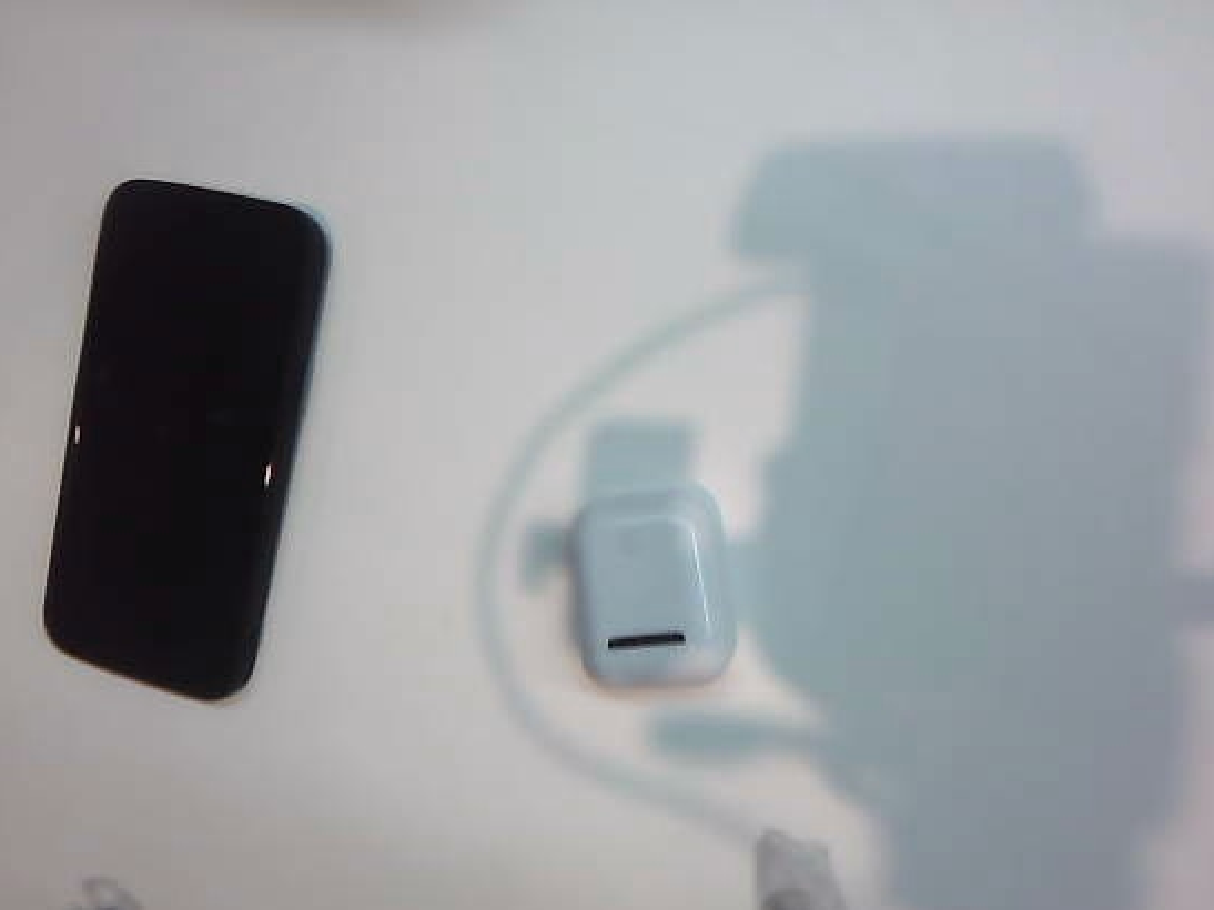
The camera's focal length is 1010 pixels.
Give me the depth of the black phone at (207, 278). 13 in from the camera.
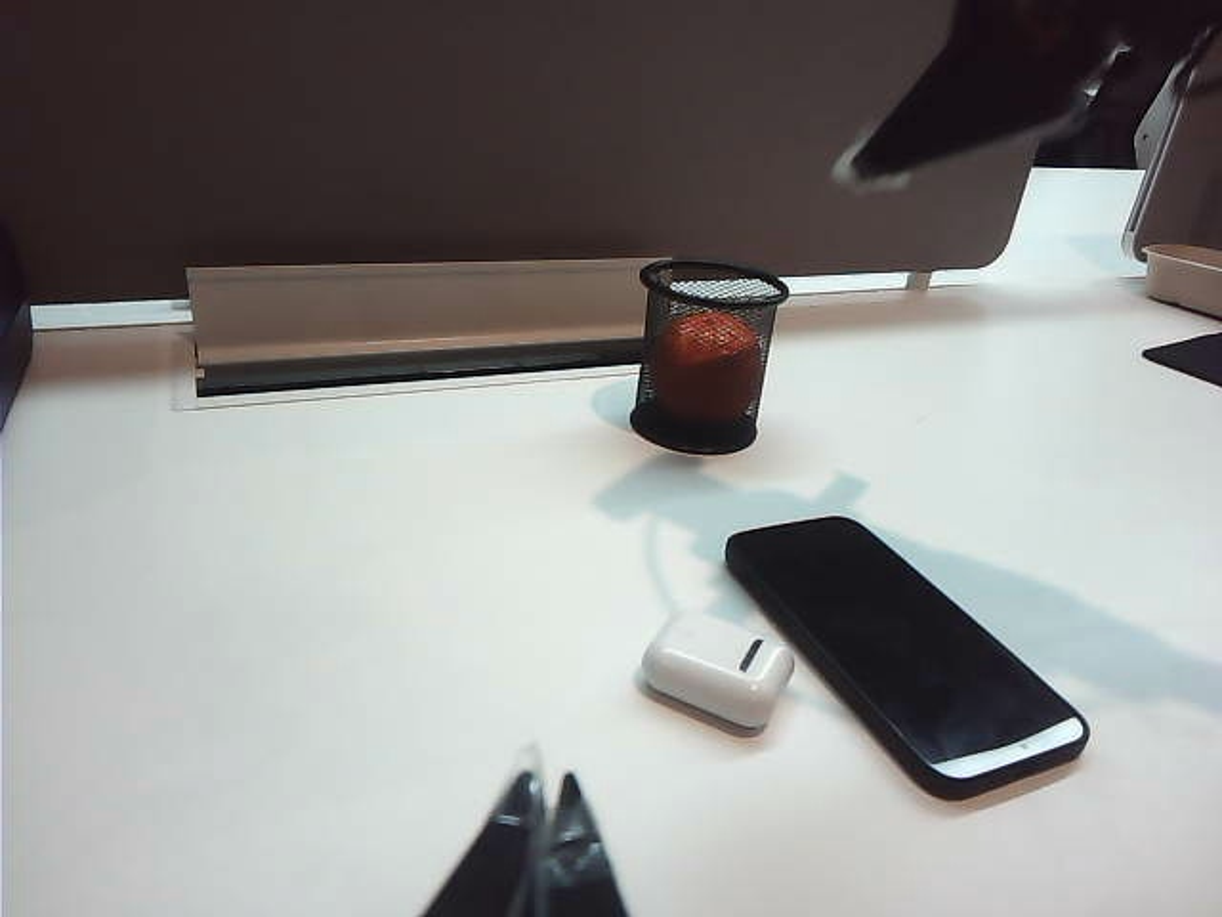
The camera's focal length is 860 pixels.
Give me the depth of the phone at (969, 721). 13 in from the camera.
